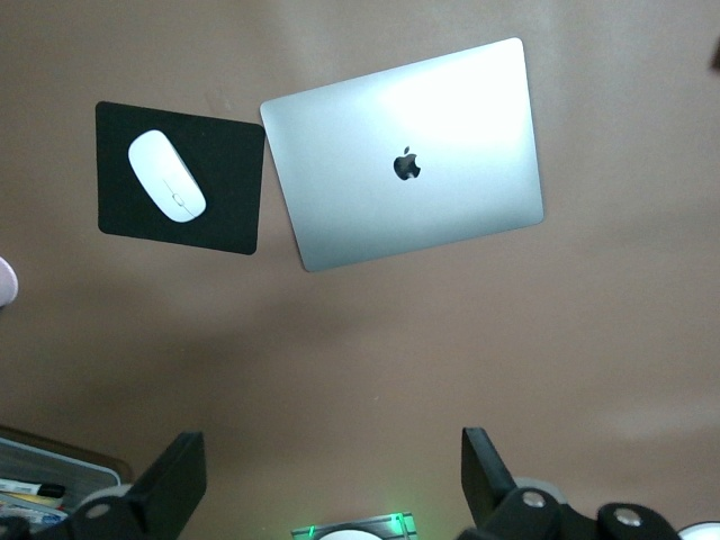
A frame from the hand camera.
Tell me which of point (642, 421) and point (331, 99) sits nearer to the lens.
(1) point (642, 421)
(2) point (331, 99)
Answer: 2
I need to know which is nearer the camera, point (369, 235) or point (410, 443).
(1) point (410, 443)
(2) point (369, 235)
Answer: 2
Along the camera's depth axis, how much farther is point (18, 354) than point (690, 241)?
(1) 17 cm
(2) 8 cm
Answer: 2
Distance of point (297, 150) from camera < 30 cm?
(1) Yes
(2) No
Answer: 2
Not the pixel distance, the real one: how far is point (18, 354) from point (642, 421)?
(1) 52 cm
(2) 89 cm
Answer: 2
